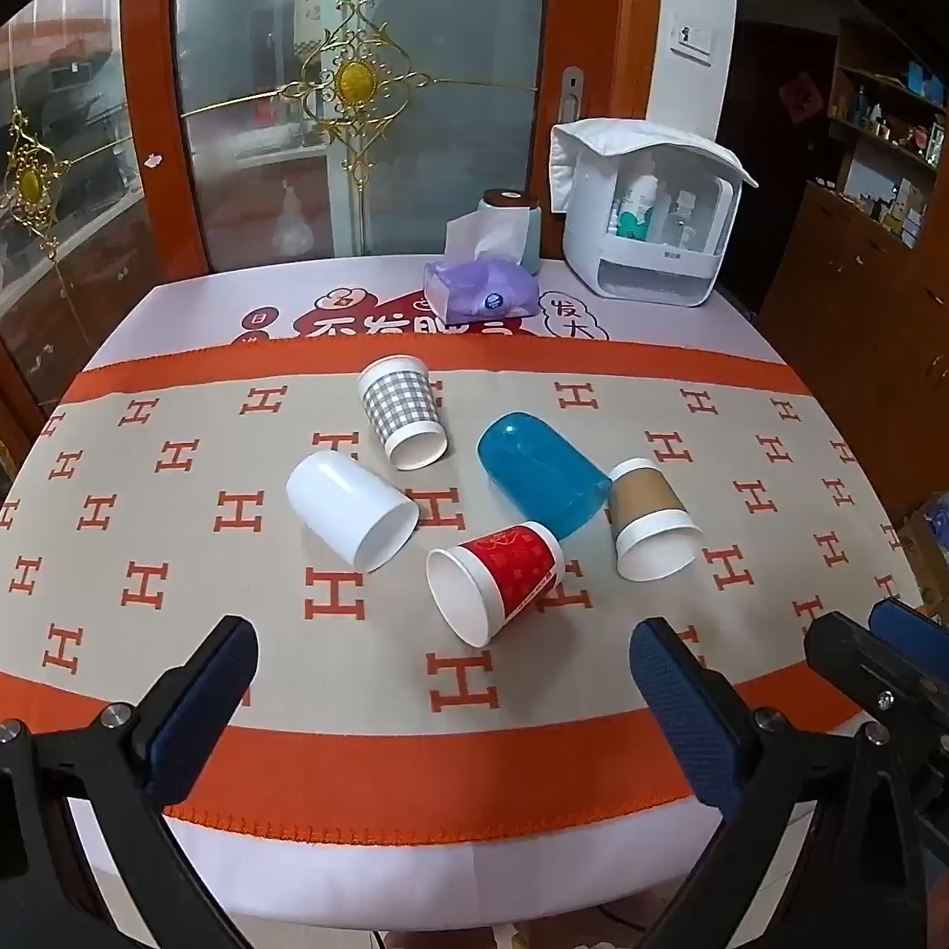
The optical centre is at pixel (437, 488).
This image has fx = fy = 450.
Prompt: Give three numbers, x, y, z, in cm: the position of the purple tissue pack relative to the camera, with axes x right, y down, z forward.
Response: (6.3, -26.9, 53.6)

